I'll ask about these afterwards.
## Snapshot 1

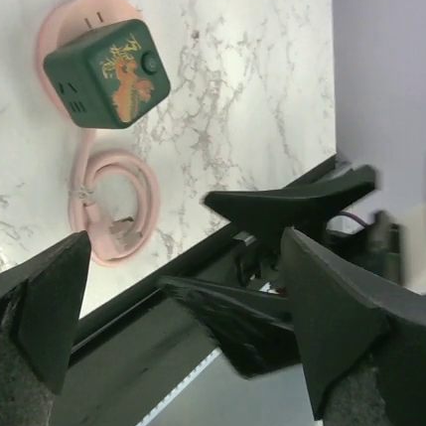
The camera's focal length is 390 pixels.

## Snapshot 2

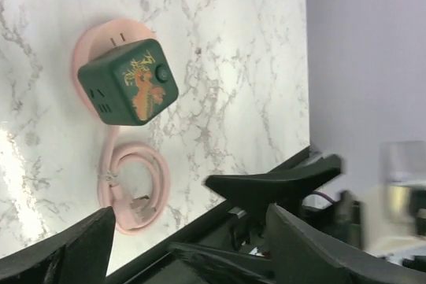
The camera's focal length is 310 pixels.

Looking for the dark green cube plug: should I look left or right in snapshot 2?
left
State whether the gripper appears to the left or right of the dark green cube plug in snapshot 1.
right
